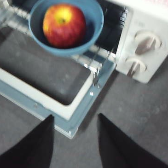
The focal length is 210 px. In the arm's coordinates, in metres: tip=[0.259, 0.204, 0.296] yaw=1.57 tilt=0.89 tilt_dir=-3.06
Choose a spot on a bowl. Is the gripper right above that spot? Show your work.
Bowl: at (95, 14)
Where the gripper would land: (89, 165)
Gap right in the image ≈ 0.020 m
Gap up in the image ≈ 0.211 m
Image right, in the arm's axes = (cos(yaw), sin(yaw)) = (cos(1.57), sin(1.57)) = (0.001, 1.000)
Image up, in the arm's axes = (-sin(yaw), cos(yaw)) = (-1.000, 0.001)
Move = gap right · image right + gap up · image up = 0.020 · (0.001, 1.000) + 0.211 · (-1.000, 0.001) = (-0.211, 0.020) m
Target = tip + move = (0.259, 0.204) + (-0.211, 0.020) = (0.048, 0.224) m
Distance to move = √((-0.211)² + 0.020²) = 0.212 m
Lined up (within 0.02 m)? 0.212 ≥ 0.02, so no
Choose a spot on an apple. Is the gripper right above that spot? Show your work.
Apple: at (64, 25)
Where the gripper would land: (89, 165)
Gap right in the image ≈ -0.029 m
Gap up in the image ≈ 0.188 m
Image right, in the arm's axes = (cos(yaw), sin(yaw)) = (cos(1.57), sin(1.57)) = (0.001, 1.000)
Image up, in the arm's axes = (-sin(yaw), cos(yaw)) = (-1.000, 0.001)
Move = gap right · image right + gap up · image up = -0.029 · (0.001, 1.000) + 0.188 · (-1.000, 0.001) = (-0.188, -0.029) m
Target = tip + move = (0.259, 0.204) + (-0.188, -0.029) = (0.071, 0.175) m
Distance to move = √((-0.188)² + (-0.029)²) = 0.190 m
Lined up (within 0.02 m)? 0.190 ≥ 0.02, so no
